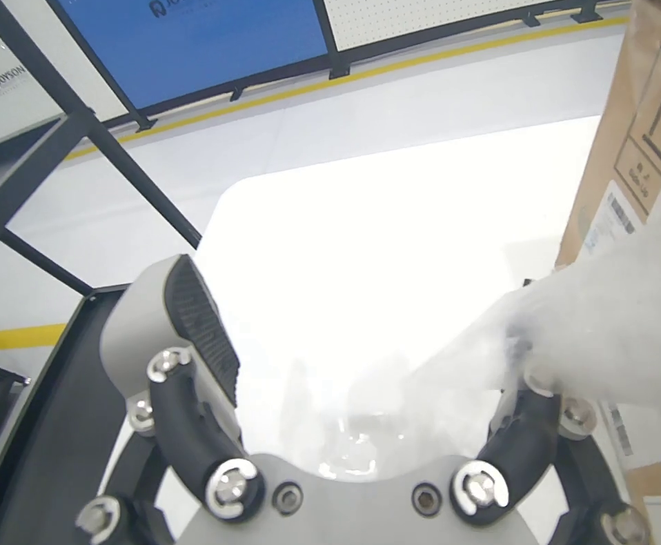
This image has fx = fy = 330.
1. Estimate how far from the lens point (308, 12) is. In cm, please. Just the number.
186.8
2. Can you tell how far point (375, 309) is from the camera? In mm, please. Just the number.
244
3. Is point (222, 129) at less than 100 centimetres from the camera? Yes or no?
No
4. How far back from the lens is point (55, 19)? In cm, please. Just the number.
187.9
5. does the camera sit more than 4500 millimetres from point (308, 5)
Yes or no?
No
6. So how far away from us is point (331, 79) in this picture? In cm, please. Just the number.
207.1
